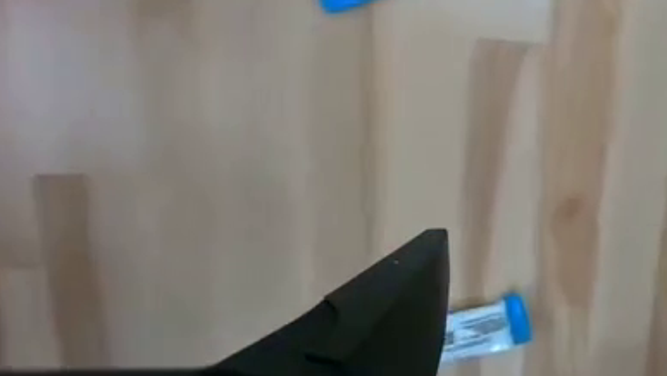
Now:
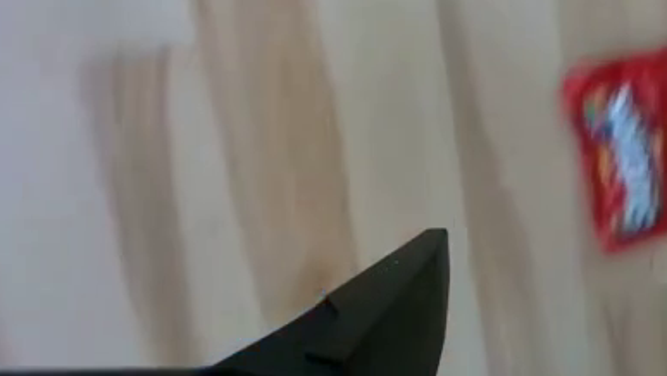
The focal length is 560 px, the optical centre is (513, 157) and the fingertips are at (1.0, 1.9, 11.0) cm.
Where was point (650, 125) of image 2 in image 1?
out of view
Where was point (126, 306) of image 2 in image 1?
[458, 197]
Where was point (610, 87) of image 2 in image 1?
out of view
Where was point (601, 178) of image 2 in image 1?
out of view
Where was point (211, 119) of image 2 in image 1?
[540, 93]
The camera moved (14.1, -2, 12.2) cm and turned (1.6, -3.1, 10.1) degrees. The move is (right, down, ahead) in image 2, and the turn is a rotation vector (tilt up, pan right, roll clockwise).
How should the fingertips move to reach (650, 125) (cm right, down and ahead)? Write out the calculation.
Same point in image 1: out of view, so can't triangulate
Depth by eye ≈ 22.8 cm
Right of the camera = (x − centre x) × depth ÷ focal length = (650 − 513) × 22.8 ÷ 560 = 5.6 cm
Down from the camera = (y − centre y) × depth ÷ focal length = (125 − 157) × 22.8 ÷ 560 = -1.3 cm
Offset = (right, down, depth) − fingertips = (5.6, -1.3, 22.8) − (1.0, 1.9, 11.0) = (4.6, -3.2, 11.8) cm
If I closed now, would that point be between the fingertips? no
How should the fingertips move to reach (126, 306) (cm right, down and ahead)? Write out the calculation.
Same point in image 1: (458, 197)
Lens distortion: small
Corrected for the turn = (458, 197) rotated by (-1.6, 3.1, -10.1) degrees = (497, 219)
Parallax in x = 497 − 126 = 371 px
Pixels from centre = 497 − 513 = -16 px
Depth = (focal length × move right − pixels from centre × move ahead) ÷ parallax = (560 × 14.1 − (-16) × 12.2) ÷ 371 = (7896 − (-195.2)) ÷ 371 = 8091.2 ÷ 371 = 21.8 cm
Right of the camera = (x − centre x) × depth ÷ focal length = (126 − 513) × 21.8 ÷ 560 = -15.1 cm
Down from the camera = (y − centre y) × depth ÷ focal length = (306 − 157) × 21.8 ÷ 560 = 5.8 cm
Offset = (right, down, depth) − fingertips = (-15.1, 5.8, 21.8) − (1.0, 1.9, 11.0) = (-16.1, 3.9, 10.8) cm
If I closed now, would that point be between the fingertips? no
